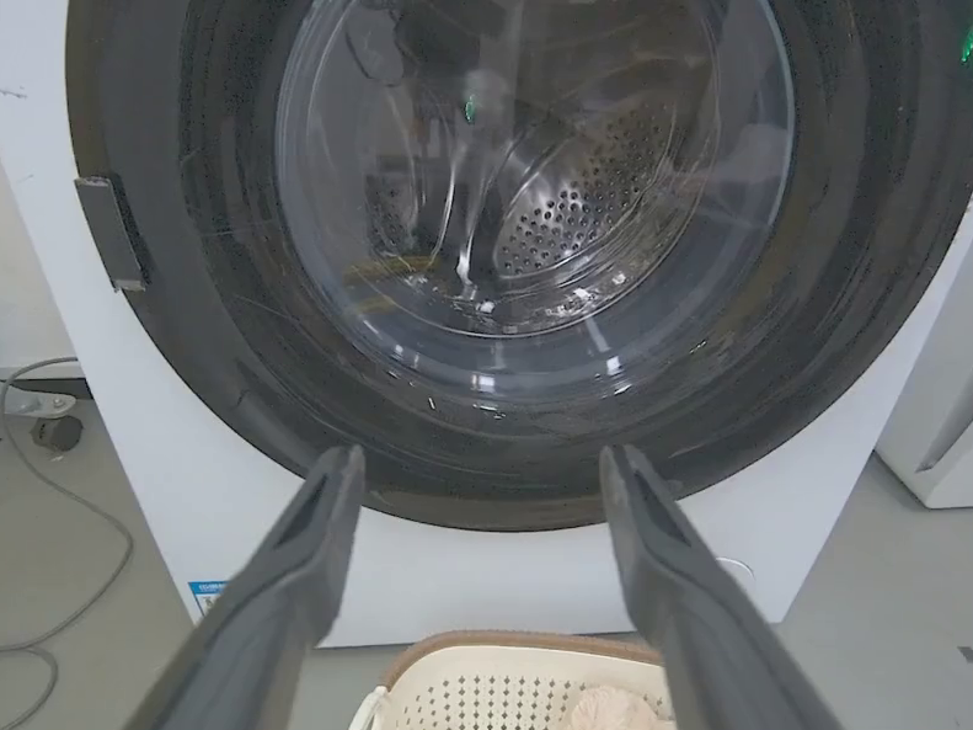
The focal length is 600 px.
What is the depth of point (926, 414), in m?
0.799
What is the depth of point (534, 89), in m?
0.368
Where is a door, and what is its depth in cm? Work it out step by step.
Location: (855, 309)
Edge pixels: (107, 265), (937, 265)
Size in pixels = 937 - 107 = 830 px
Real size ≈ 47.9 cm
Distance = focal length × real size / size in pixels = 600 × 47.9 / 830 = 34.6 cm
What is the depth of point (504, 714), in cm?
53.3
